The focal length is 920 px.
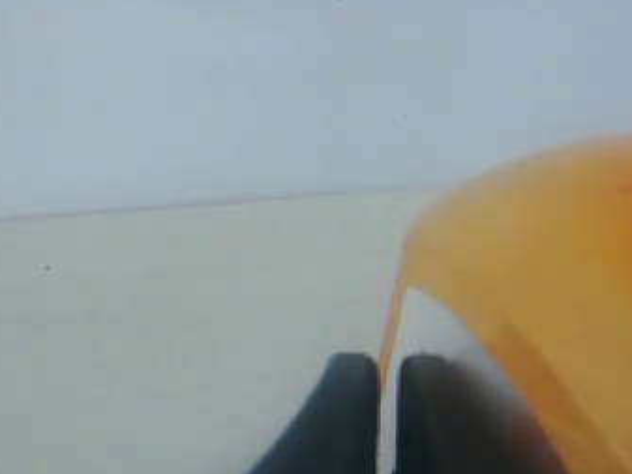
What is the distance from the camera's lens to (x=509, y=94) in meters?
0.49

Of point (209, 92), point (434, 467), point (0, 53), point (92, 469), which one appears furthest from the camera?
point (209, 92)

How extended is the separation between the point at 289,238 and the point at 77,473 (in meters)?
0.17

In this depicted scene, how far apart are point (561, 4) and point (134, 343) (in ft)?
0.89

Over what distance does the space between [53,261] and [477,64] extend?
228 millimetres

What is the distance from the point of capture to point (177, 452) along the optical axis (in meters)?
0.35

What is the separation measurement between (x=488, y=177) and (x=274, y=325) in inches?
6.64

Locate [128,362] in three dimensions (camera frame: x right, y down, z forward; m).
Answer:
(-0.074, 0.050, 0.381)

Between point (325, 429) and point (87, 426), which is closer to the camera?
point (325, 429)

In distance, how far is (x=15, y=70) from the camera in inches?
15.46

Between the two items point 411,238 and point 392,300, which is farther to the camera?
point 411,238

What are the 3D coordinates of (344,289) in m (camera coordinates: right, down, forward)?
(0.013, 0.024, 0.431)

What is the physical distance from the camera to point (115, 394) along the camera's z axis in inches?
14.43

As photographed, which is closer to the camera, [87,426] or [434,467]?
[434,467]

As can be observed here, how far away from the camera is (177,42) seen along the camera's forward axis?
1.341ft

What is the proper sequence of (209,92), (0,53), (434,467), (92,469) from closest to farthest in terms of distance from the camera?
(434,467)
(92,469)
(0,53)
(209,92)

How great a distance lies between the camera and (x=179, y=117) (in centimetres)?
43.1

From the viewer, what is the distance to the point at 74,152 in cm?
42.4

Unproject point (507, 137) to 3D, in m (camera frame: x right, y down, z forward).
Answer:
(0.107, -0.056, 0.510)

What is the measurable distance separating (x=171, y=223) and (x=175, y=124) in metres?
0.05

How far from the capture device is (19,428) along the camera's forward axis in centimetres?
35.0

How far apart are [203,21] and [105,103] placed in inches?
2.21

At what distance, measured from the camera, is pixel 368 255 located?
1.490ft
